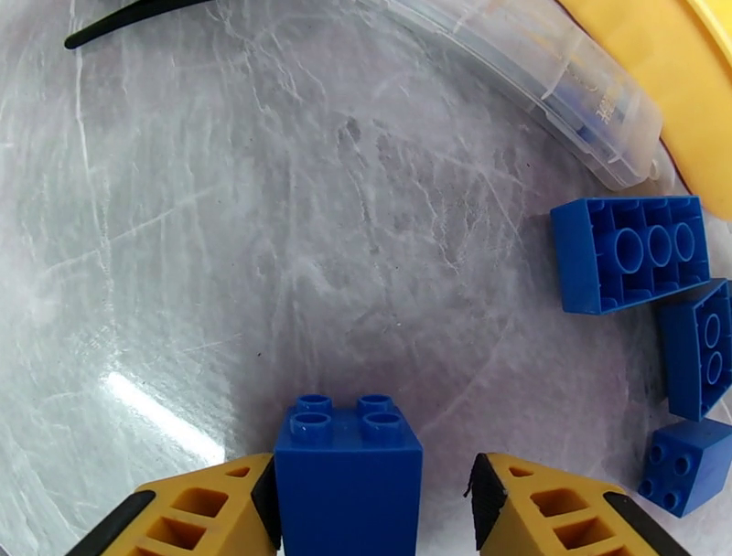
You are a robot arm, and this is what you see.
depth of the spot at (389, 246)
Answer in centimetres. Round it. 11 centimetres
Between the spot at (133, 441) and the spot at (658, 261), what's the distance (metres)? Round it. 0.18 metres
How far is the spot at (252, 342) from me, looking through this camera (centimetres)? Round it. 10 centimetres
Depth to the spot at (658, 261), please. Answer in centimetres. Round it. 10 centimetres
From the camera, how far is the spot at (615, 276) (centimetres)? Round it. 10 centimetres
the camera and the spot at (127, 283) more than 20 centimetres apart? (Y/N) N
